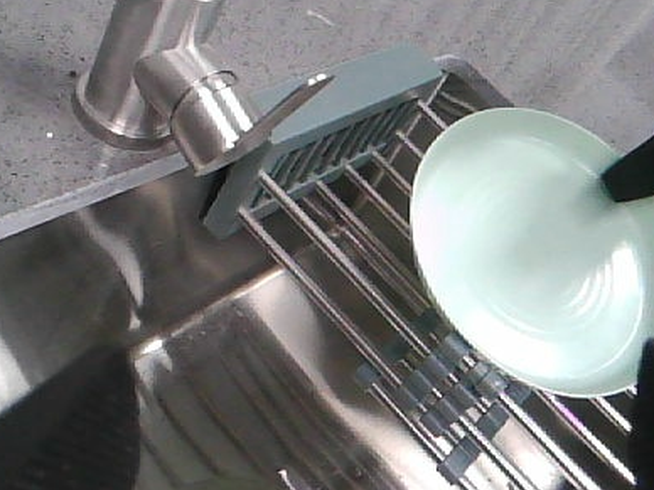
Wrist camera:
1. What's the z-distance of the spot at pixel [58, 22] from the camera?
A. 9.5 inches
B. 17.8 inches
B.
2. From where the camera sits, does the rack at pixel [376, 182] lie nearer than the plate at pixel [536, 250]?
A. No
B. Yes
A.
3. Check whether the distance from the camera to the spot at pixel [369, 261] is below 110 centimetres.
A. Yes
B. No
A.
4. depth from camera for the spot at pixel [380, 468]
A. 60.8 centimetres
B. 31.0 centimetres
A.
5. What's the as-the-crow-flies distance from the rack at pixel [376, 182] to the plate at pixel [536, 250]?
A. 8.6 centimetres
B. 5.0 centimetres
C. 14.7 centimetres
C.
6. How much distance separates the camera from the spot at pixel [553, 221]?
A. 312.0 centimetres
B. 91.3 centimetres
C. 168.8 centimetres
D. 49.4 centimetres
D.
